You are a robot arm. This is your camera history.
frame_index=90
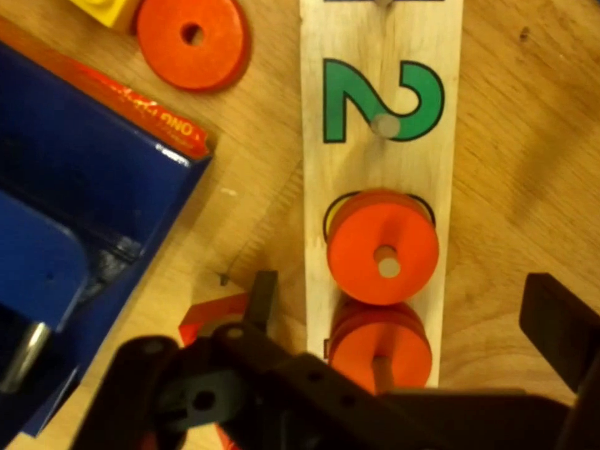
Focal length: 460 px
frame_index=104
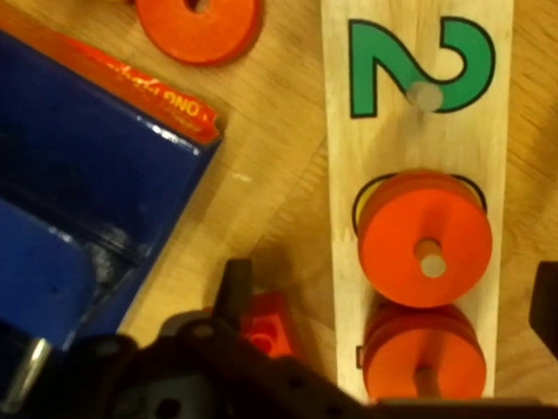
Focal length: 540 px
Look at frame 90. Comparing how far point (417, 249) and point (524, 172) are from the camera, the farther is point (524, 172).
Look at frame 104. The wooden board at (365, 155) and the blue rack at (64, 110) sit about 8.7 cm from each other.
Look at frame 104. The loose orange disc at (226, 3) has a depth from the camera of 15.6 cm.
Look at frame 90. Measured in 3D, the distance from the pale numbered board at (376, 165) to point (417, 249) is 3.6 cm.
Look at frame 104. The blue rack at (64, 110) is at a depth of 14.6 cm.
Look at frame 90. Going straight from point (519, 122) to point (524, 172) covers 1.9 cm.
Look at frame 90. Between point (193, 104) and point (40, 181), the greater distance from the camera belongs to point (193, 104).
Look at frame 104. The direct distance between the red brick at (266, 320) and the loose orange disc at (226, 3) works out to 9.8 cm.
